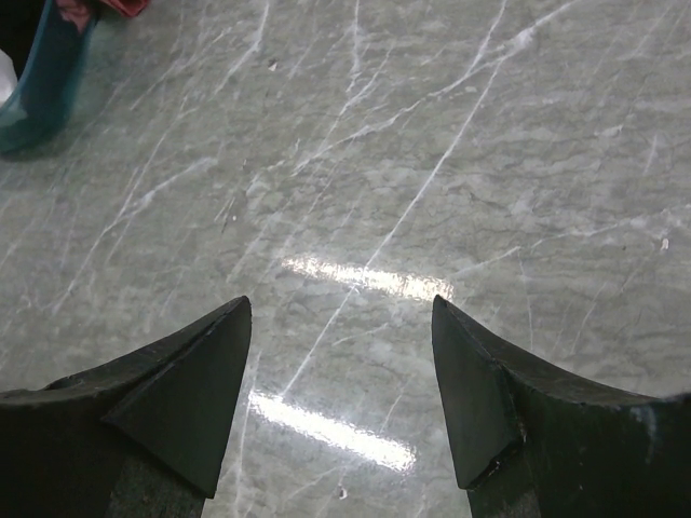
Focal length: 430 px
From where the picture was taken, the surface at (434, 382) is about 28.6 cm away.
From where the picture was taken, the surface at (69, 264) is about 46.6 cm away.
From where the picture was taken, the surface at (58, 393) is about 6.7 cm away.
